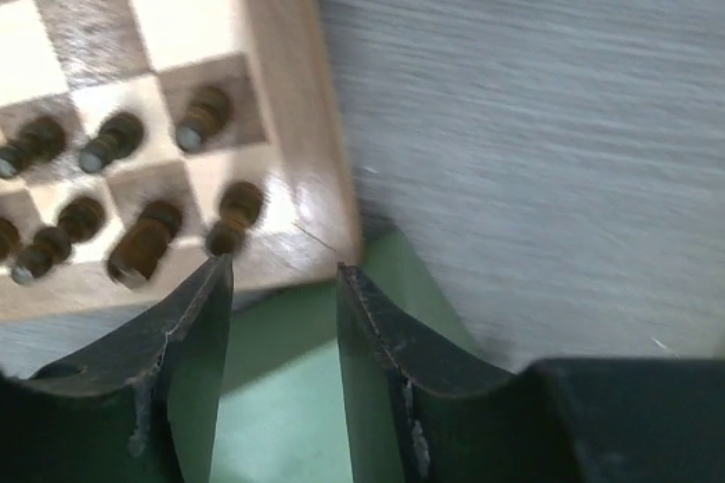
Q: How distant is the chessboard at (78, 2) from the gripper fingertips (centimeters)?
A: About 10.4 cm.
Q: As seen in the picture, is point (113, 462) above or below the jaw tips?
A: Below.
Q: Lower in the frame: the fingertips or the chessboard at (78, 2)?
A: The fingertips.
